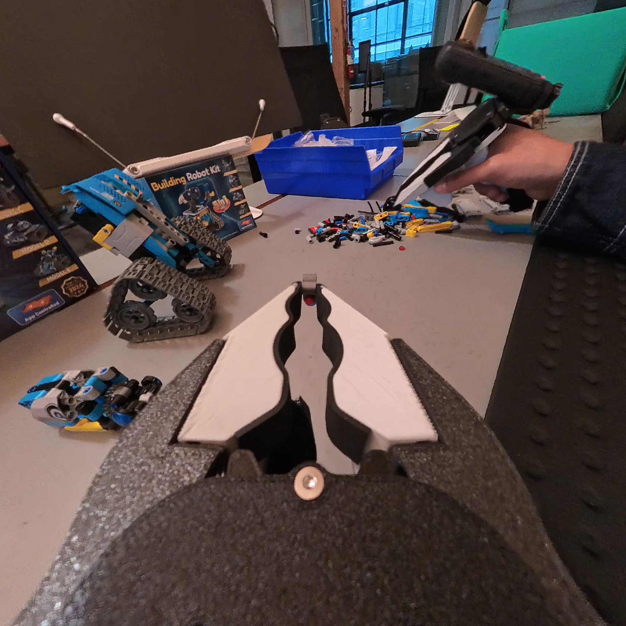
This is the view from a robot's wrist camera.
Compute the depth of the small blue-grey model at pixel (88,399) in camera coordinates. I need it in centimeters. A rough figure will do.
About 19cm.
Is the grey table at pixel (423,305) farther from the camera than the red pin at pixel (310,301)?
Yes
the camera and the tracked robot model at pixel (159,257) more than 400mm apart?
No
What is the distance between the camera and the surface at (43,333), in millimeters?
Its depth is about 332mm.
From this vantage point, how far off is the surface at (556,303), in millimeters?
That's 241mm.
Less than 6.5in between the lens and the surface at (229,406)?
Yes
